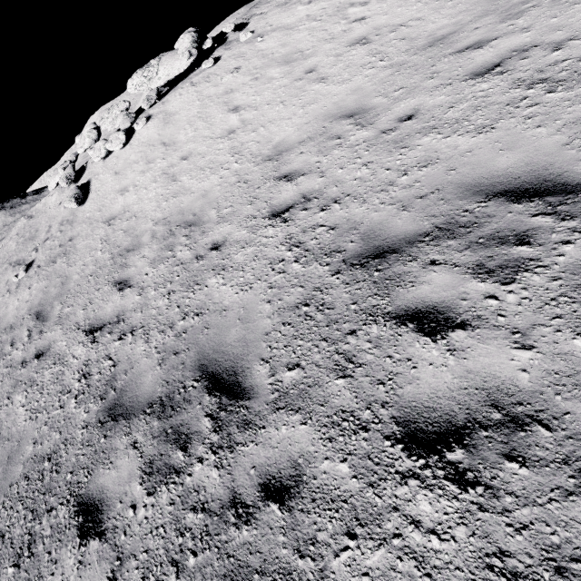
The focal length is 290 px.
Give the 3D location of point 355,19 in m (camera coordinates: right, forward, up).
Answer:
(1.80, 8.08, 7.54)

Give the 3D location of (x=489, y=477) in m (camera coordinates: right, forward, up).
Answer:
(1.33, 1.94, -1.24)

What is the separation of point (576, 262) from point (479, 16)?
649cm

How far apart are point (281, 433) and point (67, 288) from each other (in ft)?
22.4

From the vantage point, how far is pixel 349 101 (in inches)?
255

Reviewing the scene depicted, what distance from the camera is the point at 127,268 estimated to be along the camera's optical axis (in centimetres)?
641

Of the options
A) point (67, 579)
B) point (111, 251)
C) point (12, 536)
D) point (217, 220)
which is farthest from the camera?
point (111, 251)

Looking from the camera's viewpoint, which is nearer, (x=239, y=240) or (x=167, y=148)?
(x=239, y=240)

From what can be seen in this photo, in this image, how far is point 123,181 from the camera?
29.6 ft

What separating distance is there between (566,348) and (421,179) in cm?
284

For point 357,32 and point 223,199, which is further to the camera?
point 357,32

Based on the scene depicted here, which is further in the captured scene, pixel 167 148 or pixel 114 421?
pixel 167 148

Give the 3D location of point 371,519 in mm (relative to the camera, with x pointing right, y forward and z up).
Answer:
(583, 2084, -1644)

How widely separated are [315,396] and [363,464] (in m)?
0.73

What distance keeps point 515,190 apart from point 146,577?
5.32 m

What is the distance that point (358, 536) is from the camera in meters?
2.06

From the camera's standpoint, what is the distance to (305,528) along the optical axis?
224 centimetres

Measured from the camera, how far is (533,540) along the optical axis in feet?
5.54

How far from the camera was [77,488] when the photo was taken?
347 cm

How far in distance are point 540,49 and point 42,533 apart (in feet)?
30.7

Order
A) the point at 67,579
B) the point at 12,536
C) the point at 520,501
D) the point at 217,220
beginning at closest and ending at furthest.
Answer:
the point at 520,501 < the point at 67,579 < the point at 12,536 < the point at 217,220

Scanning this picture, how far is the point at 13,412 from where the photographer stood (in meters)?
5.04

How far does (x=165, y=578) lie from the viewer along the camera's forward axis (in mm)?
2475
